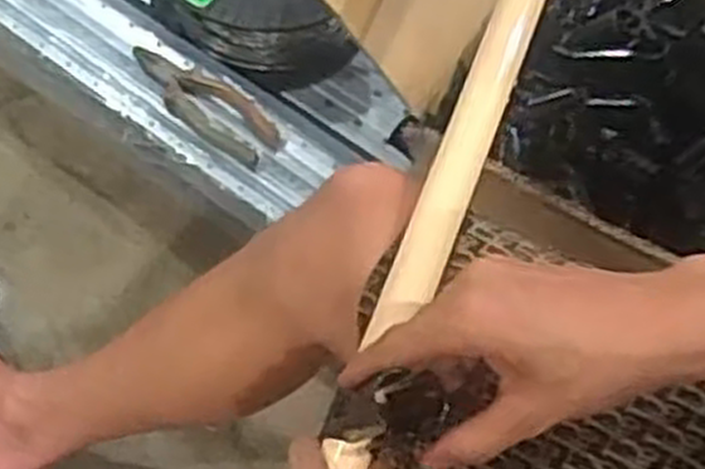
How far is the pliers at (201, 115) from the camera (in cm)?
91.7
